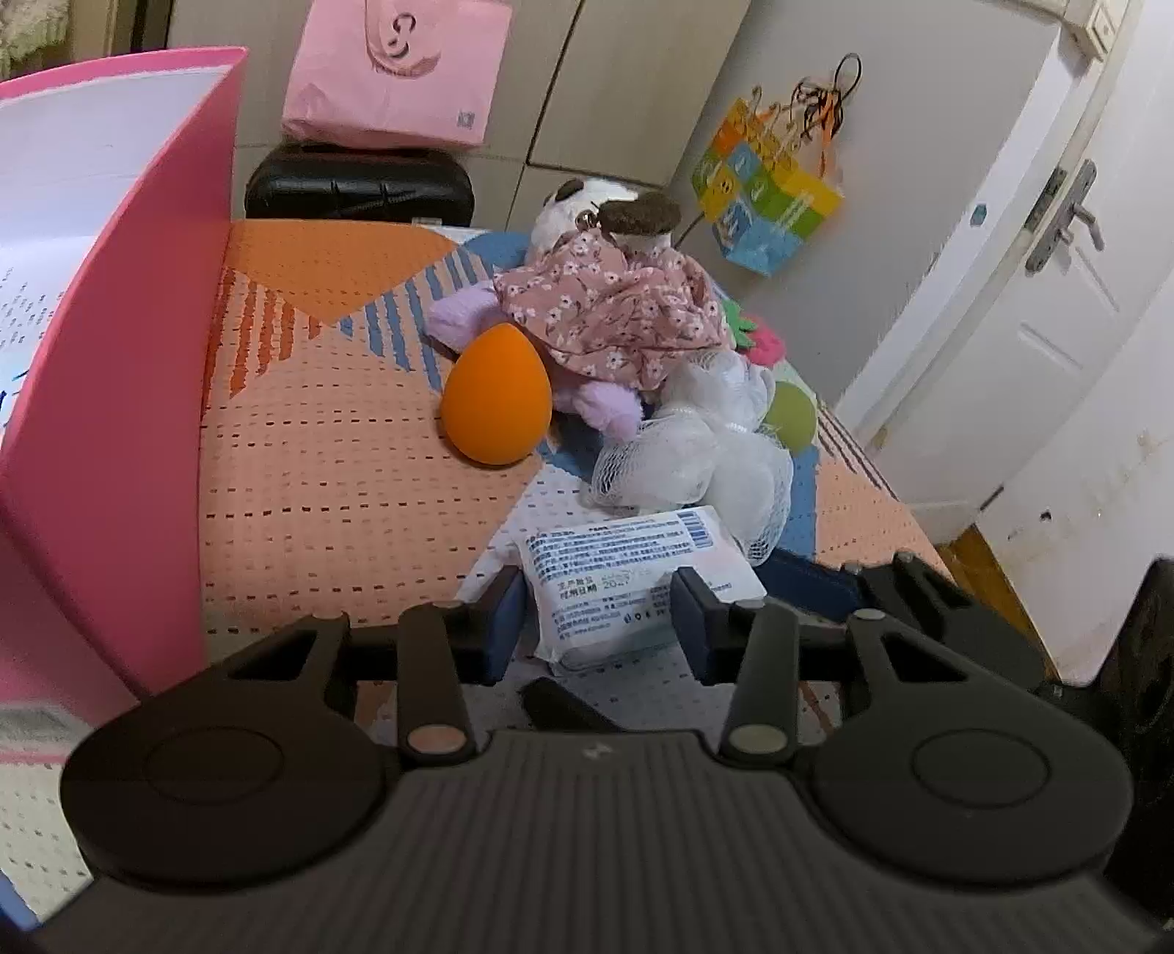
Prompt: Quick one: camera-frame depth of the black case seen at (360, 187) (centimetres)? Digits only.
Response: 65.8

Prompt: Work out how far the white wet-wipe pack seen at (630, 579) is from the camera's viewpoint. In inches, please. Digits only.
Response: 5.9

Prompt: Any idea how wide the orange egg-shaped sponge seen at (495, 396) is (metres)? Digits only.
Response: 0.044

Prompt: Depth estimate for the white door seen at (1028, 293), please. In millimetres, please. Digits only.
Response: 650

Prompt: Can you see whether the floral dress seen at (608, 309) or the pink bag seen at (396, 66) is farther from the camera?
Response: pink bag

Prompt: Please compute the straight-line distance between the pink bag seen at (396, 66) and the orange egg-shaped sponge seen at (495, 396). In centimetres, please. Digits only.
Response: 73.6

